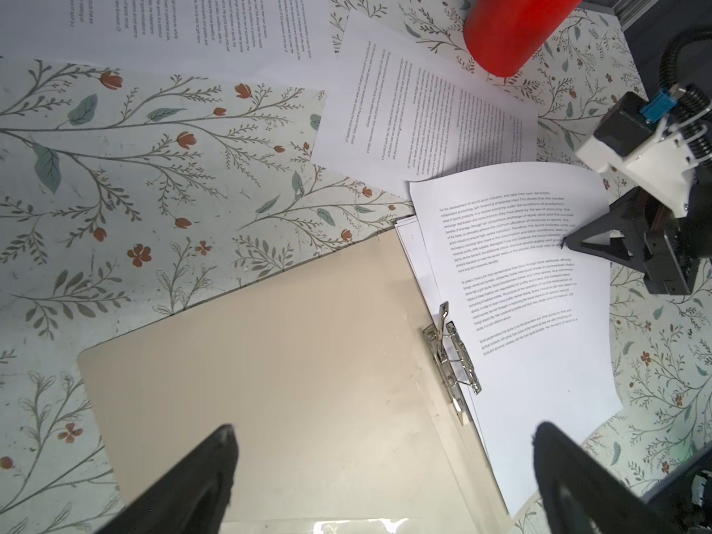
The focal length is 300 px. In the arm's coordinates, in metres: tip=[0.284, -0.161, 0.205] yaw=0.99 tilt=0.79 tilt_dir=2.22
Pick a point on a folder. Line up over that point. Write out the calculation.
Folder: at (311, 358)
Where the gripper would land: (311, 388)
Gap right in the image: about -0.001 m
Gap up in the image: about 0.023 m
Image right, in the arm's axes = (cos(yaw), sin(yaw)) = (cos(0.99), sin(0.99)) = (0.549, 0.836)
Image up, in the arm's axes = (-sin(yaw), cos(yaw)) = (-0.836, 0.549)
Move = gap right * image right + gap up * image up = -0.001 * (0.549, 0.836) + 0.023 * (-0.836, 0.549) = (-0.020, 0.012) m
Goal = tip + move = (0.284, -0.161) + (-0.020, 0.012) = (0.264, -0.149) m
Length of the move = sqrt((-0.020)^2 + 0.012^2) = 0.023 m
Lined up to begin with (within 0.02 m)? 0.023 >= 0.02, so no
